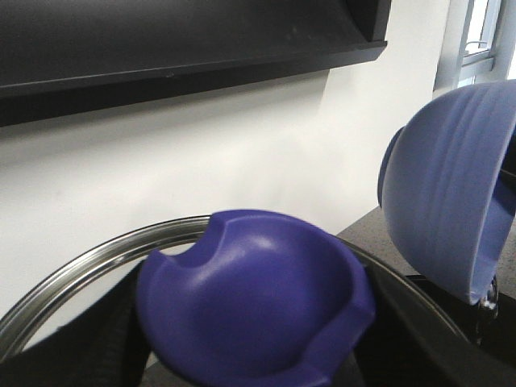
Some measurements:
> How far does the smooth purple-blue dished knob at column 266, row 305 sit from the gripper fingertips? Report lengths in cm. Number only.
2.0
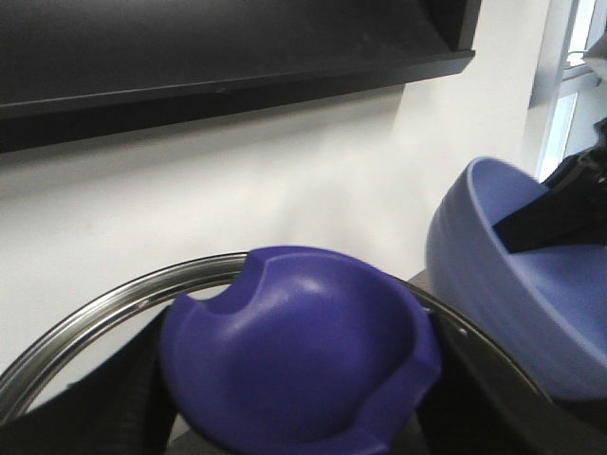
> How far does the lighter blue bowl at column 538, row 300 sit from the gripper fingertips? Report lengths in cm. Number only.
12.5
